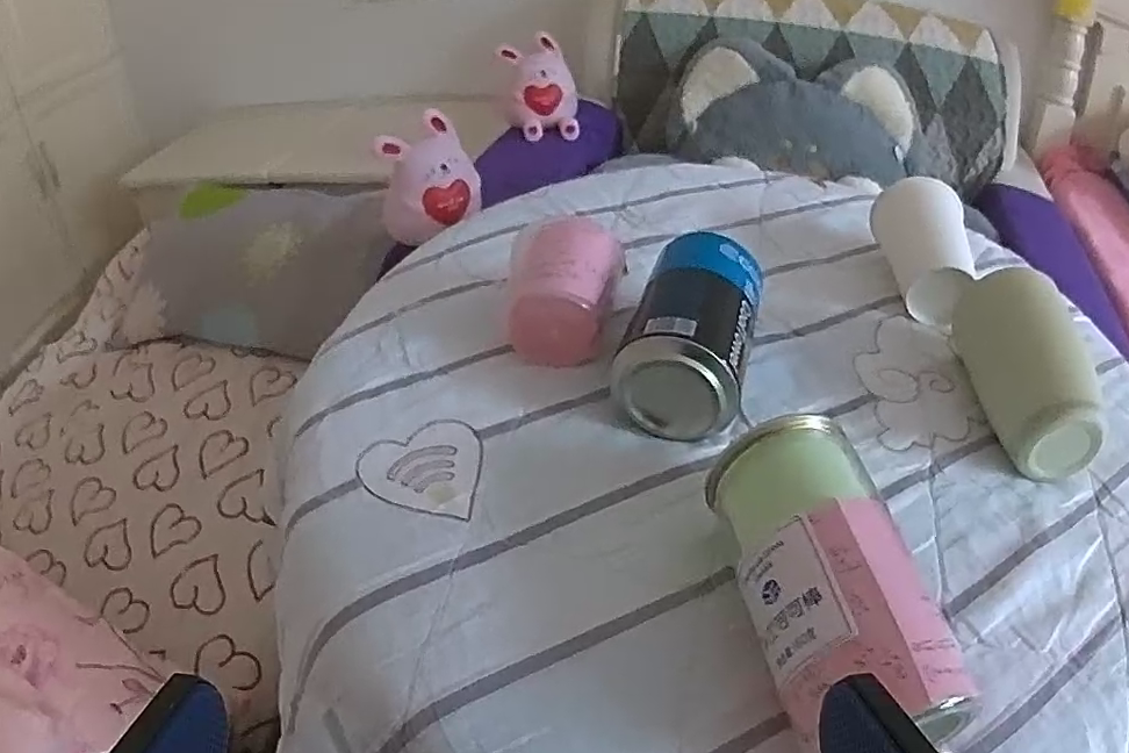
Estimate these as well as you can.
Input: Quick one: tapping the green-and-pink can at <838, 576> to move it nearer the pink cup at <561, 282>. left or right side, as seen in the image? Answer in JSON.
Output: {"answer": "right"}
Input: Which side of the sage-green cup at <1029, 367> do I nudge, left or right, so it ends up closer to the middle of the image? Answer in JSON.
Output: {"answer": "right"}
Input: In OpenGL-style texture coordinates with v = 0 at the bottom of the image, which has the greater v, the pink cup at <561, 282> or the green-and-pink can at <838, 576>? Answer in JSON.
Output: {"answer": "the pink cup"}
Input: Is it wrong to say that the blue can at <689, 338> sits left of the sage-green cup at <1029, 367> from the camera's point of view? Answer in JSON.
Output: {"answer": "no"}
Input: If the pink cup at <561, 282> is pushed straight away from the white paper cup at <921, 242>, which way does the pink cup at <561, 282> slide in the image, left or right? Answer in JSON.
Output: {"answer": "left"}
Input: If the robot finishes with the white paper cup at <921, 242> and moves on to the blue can at <689, 338>, is its sideways motion in the image to the left or right? Answer in JSON.
Output: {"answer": "left"}
